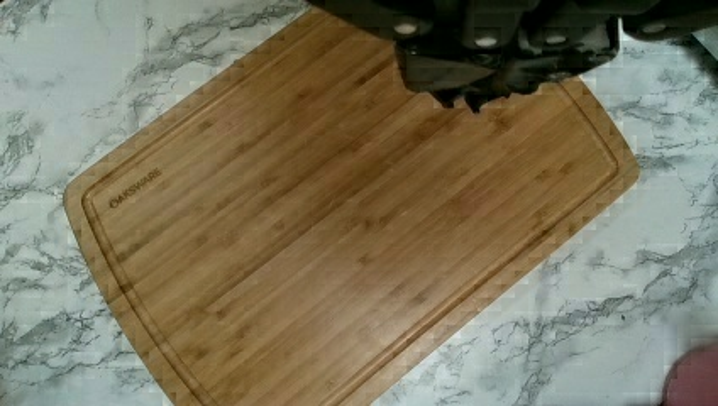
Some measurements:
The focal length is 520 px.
From the lens, pixel 99,137 is about 18 inches away.
The cutting board seen at 356,220 and pixel 236,344 sit about 5 inches from each other.
Seen from the camera, pixel 254,109 lies at a depth of 18 inches.
In camera coordinates, the cutting board seen at 356,220 has a depth of 17 inches.
Between pixel 129,127 and pixel 612,344, the distance is 18 inches.
